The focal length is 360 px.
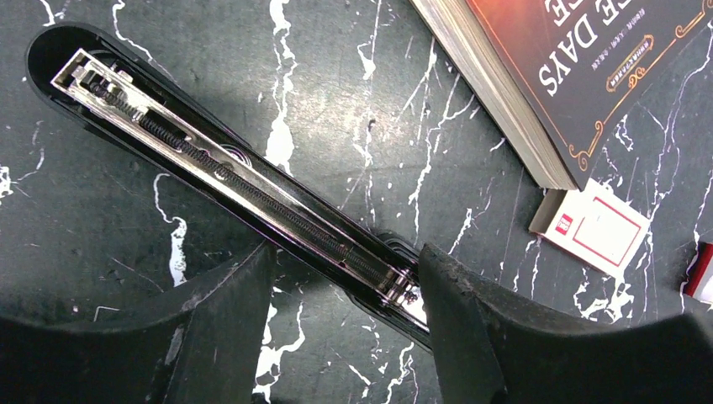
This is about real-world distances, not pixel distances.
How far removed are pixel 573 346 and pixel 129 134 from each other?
13.0 cm

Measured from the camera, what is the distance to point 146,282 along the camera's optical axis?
144 mm

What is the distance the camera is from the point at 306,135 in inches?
5.98

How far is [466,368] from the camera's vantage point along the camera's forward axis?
0.284 ft

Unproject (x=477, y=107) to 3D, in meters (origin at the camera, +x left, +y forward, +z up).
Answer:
(-0.061, 0.173, 0.047)

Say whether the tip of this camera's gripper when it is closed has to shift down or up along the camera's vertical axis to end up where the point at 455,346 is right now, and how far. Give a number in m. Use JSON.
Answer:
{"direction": "down", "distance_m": 0.020}

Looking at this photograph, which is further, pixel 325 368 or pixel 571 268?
pixel 571 268

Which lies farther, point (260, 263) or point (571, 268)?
point (571, 268)

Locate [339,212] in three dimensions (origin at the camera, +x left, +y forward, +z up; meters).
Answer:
(0.004, 0.143, -0.003)

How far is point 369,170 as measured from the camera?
0.535 feet

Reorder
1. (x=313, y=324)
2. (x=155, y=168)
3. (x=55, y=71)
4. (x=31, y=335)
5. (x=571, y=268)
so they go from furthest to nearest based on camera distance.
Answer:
(x=571, y=268) > (x=313, y=324) > (x=155, y=168) > (x=55, y=71) > (x=31, y=335)

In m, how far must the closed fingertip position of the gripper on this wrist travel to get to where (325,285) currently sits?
0.028

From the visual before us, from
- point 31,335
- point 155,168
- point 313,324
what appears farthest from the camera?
point 313,324

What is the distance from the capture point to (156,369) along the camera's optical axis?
0.200 feet

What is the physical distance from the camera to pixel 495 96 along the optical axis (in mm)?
161

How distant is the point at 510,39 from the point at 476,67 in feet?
0.054

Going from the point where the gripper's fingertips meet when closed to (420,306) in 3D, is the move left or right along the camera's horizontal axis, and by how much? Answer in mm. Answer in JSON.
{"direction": "right", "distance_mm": 32}

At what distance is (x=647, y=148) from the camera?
0.211 m

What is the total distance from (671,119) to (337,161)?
205mm

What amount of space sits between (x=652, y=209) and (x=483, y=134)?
0.445 ft

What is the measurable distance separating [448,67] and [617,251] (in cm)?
14.4

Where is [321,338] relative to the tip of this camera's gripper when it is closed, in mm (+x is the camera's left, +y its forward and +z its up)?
(11, 23, -46)

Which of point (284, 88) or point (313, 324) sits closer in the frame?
point (284, 88)

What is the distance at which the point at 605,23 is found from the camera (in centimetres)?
17.2

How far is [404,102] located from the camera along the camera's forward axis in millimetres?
162

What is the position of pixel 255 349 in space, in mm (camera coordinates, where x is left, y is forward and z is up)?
(32, 121, -48)
